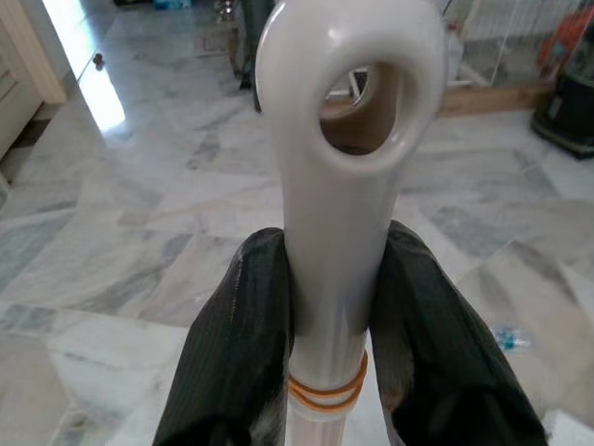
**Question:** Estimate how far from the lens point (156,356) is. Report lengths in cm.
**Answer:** approx. 90.4 centimeters

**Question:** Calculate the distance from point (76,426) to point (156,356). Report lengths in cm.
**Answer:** approx. 19.4 centimeters

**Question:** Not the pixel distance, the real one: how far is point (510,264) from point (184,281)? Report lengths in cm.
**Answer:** approx. 88.0 centimeters

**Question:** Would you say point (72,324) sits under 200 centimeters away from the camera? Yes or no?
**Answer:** yes

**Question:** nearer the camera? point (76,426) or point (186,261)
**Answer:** point (76,426)

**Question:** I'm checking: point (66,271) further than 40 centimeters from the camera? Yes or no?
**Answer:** yes

